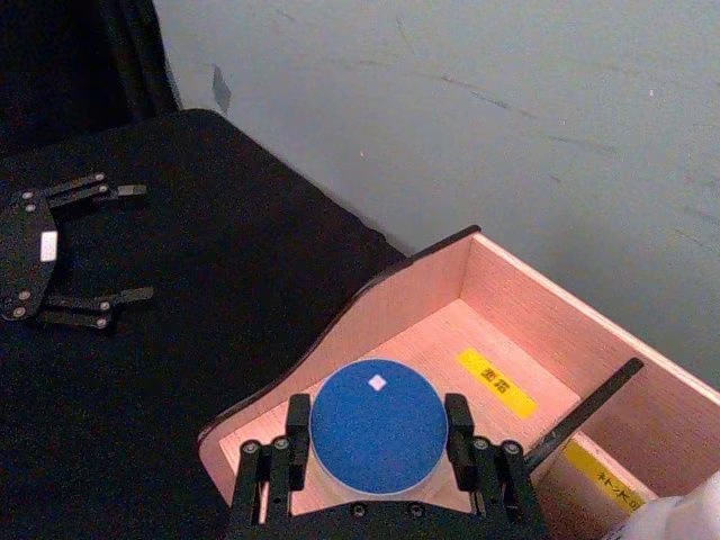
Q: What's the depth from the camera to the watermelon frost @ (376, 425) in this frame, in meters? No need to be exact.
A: 0.15 meters
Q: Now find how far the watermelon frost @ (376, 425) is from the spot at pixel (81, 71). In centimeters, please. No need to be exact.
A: 82 centimeters
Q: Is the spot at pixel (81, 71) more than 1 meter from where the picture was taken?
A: no
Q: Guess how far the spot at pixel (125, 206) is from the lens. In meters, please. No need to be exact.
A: 0.29 meters
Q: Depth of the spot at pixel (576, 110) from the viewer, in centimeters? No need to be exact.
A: 26 centimeters
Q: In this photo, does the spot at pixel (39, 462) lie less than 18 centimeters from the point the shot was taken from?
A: no
